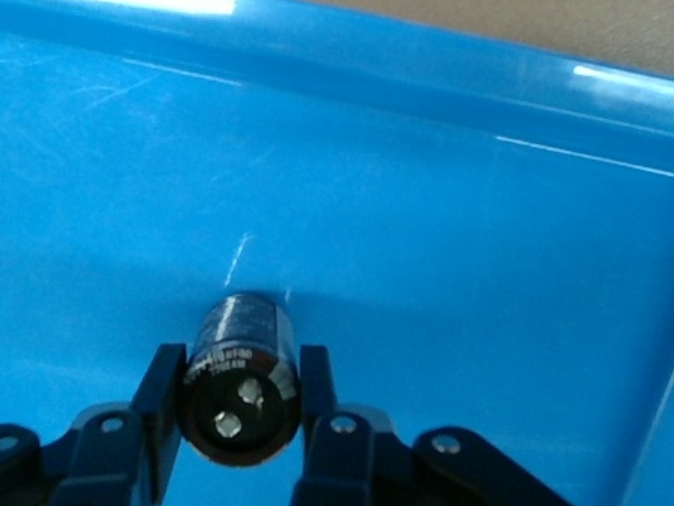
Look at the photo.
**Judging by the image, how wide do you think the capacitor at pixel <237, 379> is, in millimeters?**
Roughly 28 mm

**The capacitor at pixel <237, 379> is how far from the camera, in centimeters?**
Roughly 14.1 cm

